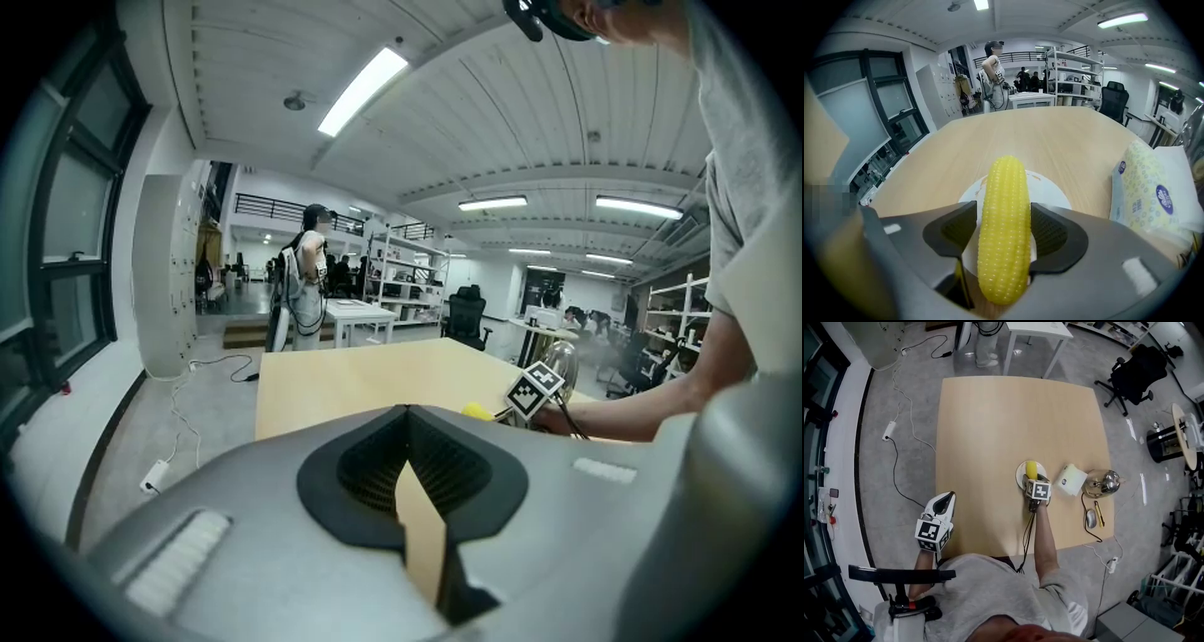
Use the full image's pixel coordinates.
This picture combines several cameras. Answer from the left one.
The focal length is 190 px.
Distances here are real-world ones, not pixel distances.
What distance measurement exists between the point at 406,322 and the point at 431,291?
113.9cm

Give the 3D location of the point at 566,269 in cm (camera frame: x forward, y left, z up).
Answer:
(414.0, -448.8, 124.8)

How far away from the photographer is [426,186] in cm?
296.1

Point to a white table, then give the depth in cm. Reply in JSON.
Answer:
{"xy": [358, 317], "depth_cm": 141.7}

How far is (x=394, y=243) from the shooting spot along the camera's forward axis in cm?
351.8

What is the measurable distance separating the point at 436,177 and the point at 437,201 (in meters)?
0.863

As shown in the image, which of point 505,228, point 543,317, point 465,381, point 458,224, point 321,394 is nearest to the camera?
point 321,394

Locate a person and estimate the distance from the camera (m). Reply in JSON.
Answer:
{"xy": [308, 280], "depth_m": 1.256}

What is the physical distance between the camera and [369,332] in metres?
3.393

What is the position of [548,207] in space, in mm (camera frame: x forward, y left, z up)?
(2595, -2576, 1907)

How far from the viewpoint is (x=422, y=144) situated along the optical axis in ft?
6.169

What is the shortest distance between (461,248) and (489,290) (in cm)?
139.2

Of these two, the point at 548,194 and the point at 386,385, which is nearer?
the point at 386,385

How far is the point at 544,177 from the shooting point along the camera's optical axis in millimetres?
1695

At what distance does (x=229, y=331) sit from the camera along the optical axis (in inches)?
79.58

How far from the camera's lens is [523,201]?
2138 mm

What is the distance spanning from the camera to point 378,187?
10.403 ft

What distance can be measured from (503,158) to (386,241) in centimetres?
212.4

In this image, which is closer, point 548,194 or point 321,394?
point 321,394
